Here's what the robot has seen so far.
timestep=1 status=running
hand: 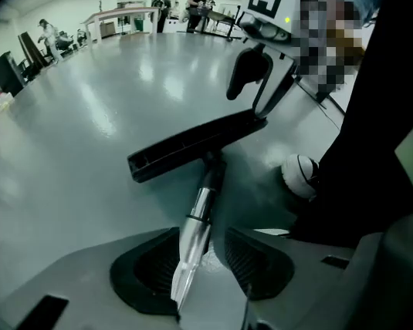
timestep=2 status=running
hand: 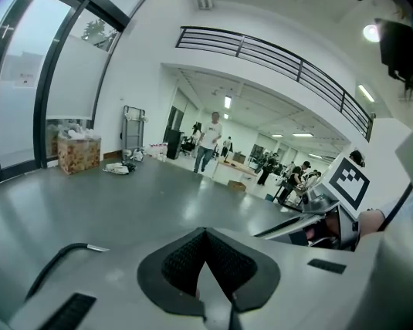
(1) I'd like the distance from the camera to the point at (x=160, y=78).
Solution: 100.9 inches.
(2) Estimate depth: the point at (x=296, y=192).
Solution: 98.8 inches.
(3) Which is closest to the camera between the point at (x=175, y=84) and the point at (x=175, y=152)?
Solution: The point at (x=175, y=84).
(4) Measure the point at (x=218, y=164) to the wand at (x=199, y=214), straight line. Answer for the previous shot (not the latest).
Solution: 3.3 inches.
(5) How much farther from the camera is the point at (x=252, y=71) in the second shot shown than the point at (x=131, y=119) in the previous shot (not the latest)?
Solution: 69.9 inches.
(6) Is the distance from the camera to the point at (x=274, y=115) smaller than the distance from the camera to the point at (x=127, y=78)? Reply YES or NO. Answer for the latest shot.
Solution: NO.
